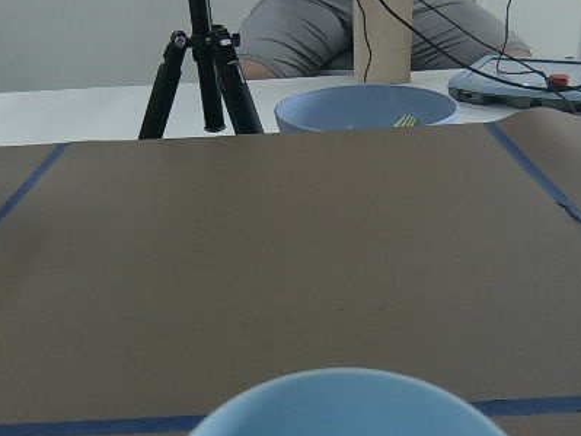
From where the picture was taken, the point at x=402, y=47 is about 118 centimetres away.
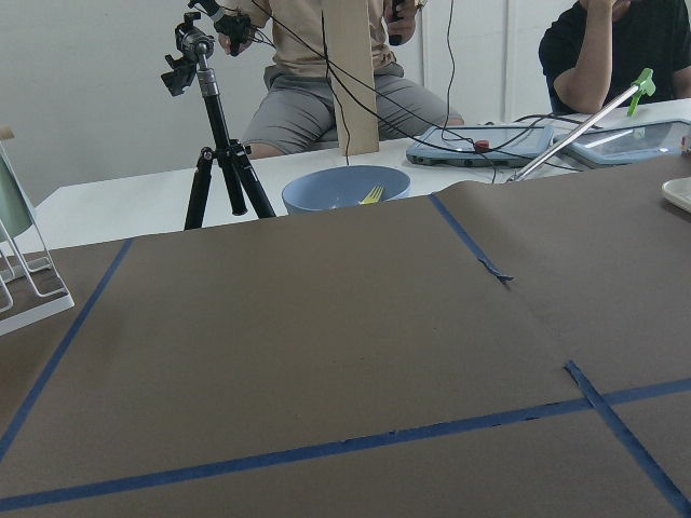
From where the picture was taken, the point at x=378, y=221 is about 62 centimetres away.
